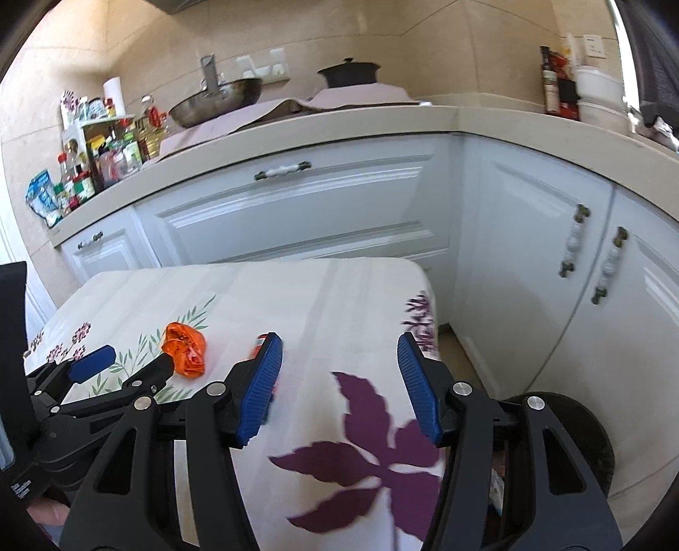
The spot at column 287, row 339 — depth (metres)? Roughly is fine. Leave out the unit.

0.22

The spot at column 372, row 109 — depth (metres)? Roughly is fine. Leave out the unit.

0.44

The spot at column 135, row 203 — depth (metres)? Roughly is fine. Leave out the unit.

0.47

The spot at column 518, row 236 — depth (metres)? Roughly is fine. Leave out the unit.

0.42

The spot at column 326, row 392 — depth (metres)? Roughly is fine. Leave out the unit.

0.17

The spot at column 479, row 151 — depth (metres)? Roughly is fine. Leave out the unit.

0.47

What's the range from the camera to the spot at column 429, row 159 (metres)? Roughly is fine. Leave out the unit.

0.54

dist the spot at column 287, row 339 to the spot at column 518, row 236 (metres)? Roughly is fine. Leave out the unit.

0.46

